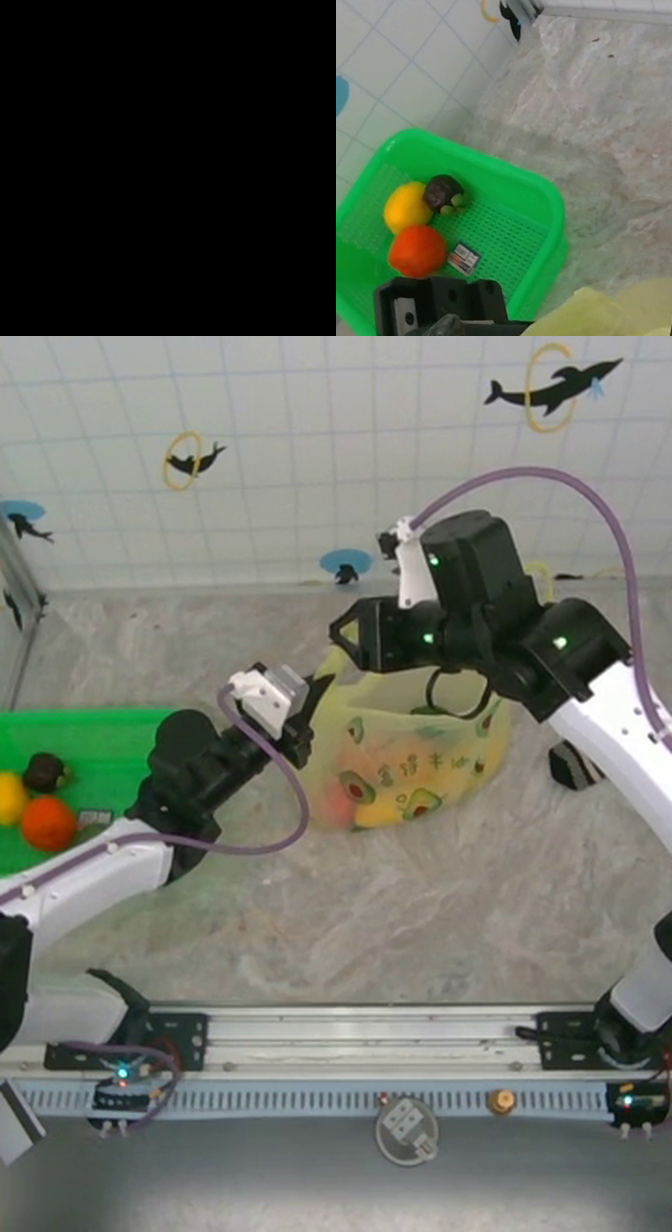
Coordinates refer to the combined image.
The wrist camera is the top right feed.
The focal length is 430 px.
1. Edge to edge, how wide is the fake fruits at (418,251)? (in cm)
7.4
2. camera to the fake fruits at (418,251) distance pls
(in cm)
56.6
